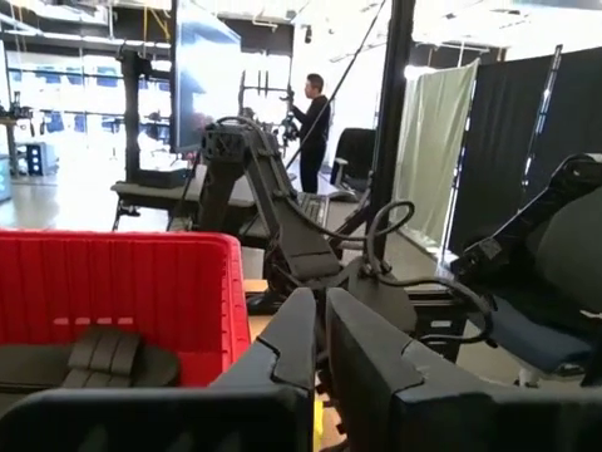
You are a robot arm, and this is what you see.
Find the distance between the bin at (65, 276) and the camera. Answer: By my estimate, the bin at (65, 276) is 59 cm from the camera.
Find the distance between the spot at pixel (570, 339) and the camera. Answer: By my estimate, the spot at pixel (570, 339) is 148 cm from the camera.
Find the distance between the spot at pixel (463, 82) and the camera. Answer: By my estimate, the spot at pixel (463, 82) is 398 cm from the camera.
